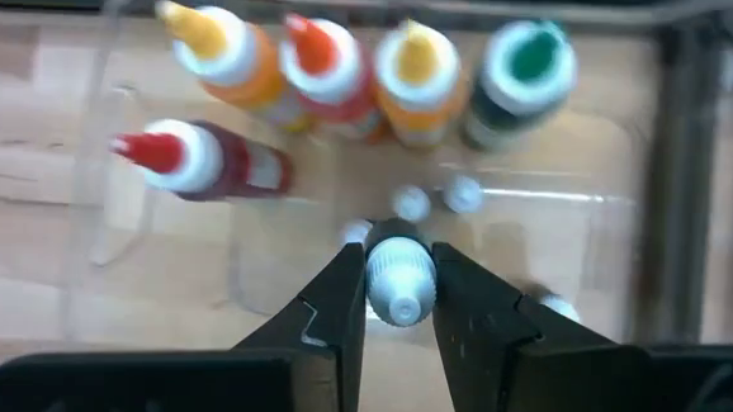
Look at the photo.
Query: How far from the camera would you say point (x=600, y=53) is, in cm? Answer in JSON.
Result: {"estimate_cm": 22.7}
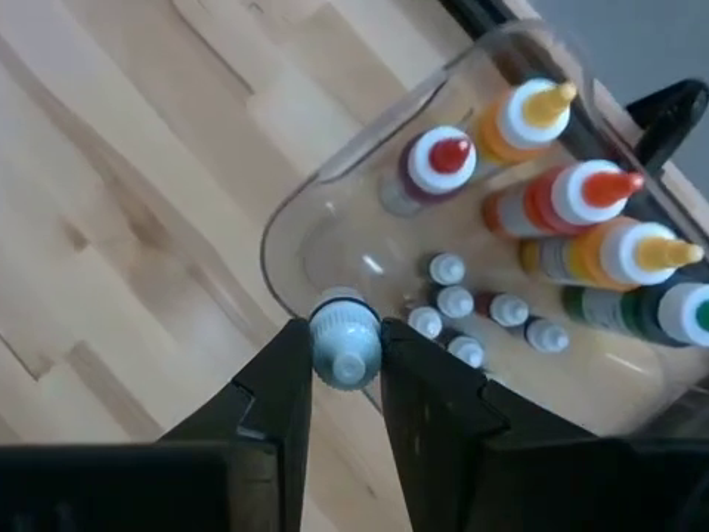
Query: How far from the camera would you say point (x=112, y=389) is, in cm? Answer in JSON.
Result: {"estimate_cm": 29.7}
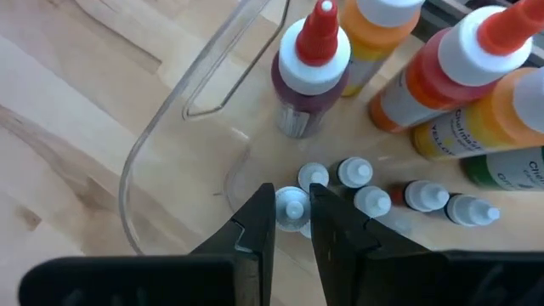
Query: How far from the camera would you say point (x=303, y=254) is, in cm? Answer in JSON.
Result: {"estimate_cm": 19.1}
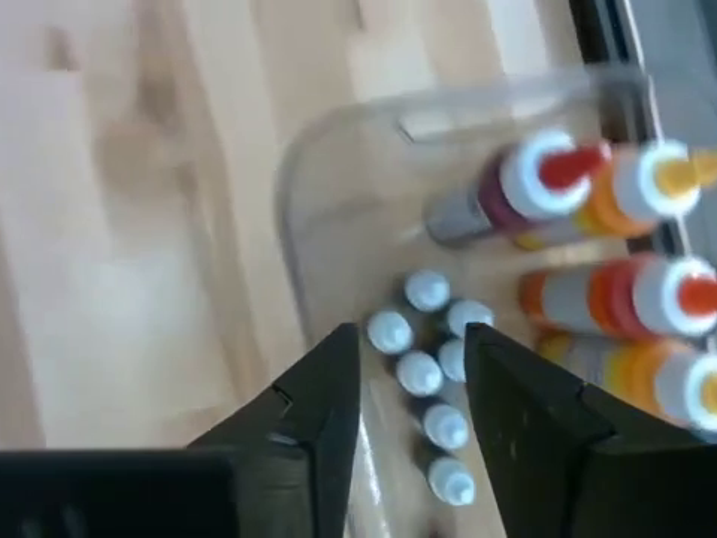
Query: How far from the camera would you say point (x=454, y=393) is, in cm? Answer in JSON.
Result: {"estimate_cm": 23.4}
